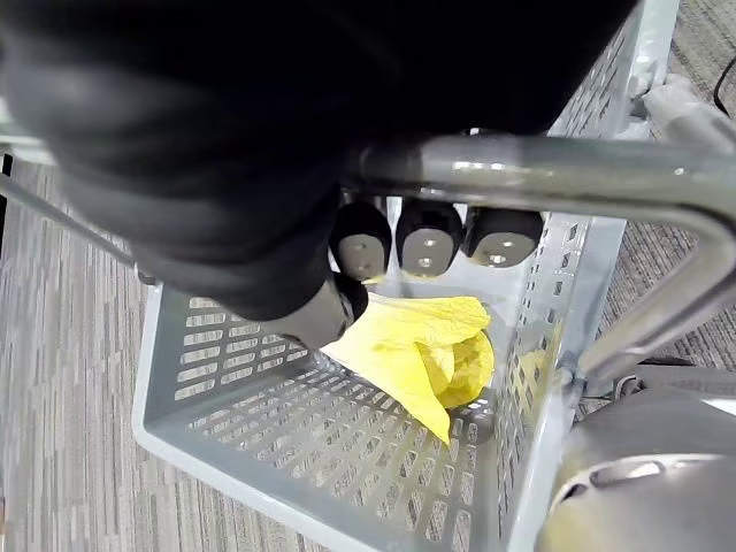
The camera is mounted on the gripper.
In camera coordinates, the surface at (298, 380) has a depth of 33.3 centimeters.
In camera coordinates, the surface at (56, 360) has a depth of 111.7 centimeters.
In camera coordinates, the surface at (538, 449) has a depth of 13.1 centimeters.
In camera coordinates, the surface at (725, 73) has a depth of 41.3 centimeters.
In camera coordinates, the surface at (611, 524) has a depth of 11.8 centimeters.
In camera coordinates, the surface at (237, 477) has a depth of 22.9 centimeters.
